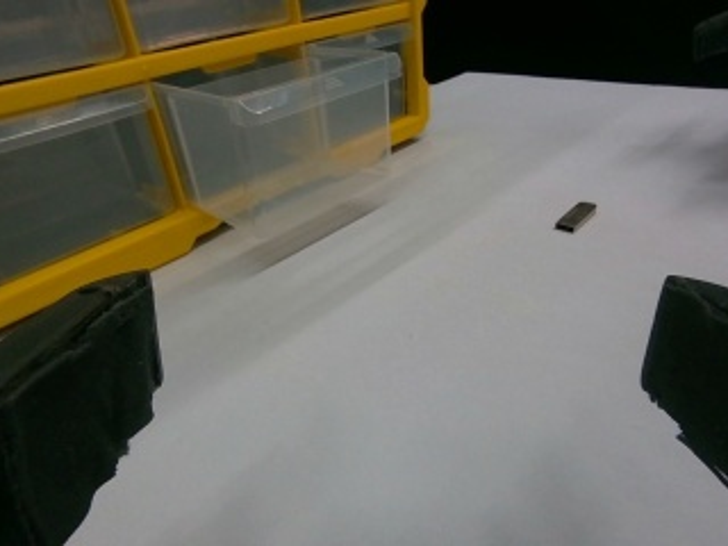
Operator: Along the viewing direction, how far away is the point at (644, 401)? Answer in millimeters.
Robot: 192 millimeters
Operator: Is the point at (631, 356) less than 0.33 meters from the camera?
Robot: Yes
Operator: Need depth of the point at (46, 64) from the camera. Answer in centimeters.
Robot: 25.0 centimeters
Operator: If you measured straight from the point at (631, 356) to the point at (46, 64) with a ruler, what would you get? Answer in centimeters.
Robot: 31.5 centimeters
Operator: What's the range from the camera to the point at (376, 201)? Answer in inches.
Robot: 14.5 inches
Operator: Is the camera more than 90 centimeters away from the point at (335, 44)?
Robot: No
